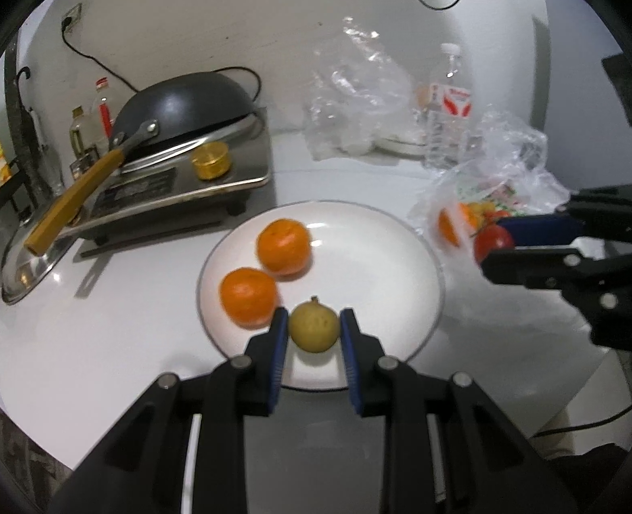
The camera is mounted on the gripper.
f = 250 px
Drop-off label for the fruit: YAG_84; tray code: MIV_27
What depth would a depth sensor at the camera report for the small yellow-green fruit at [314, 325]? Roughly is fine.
4 inches
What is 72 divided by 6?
72 divided by 6 is 12.
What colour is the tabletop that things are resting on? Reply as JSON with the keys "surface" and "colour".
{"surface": "tabletop", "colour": "white"}
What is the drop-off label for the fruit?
YAG_84
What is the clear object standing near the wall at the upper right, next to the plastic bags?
It is a plastic bottle with a red and white label.
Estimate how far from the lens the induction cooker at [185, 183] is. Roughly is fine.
9 inches
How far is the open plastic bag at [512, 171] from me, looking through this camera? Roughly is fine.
10 inches
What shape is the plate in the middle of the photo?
The plate is round.
